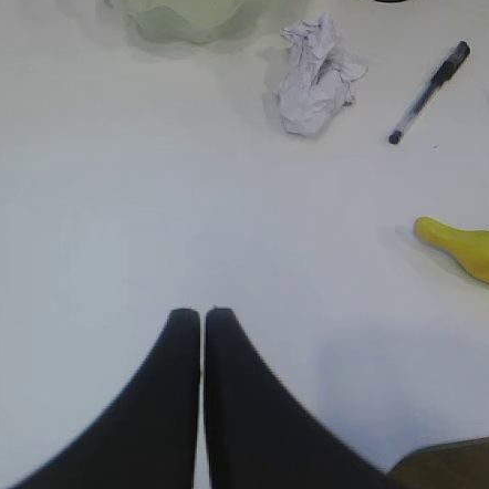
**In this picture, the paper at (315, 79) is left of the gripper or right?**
Right.

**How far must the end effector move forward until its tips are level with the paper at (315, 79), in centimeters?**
Around 36.7 cm.

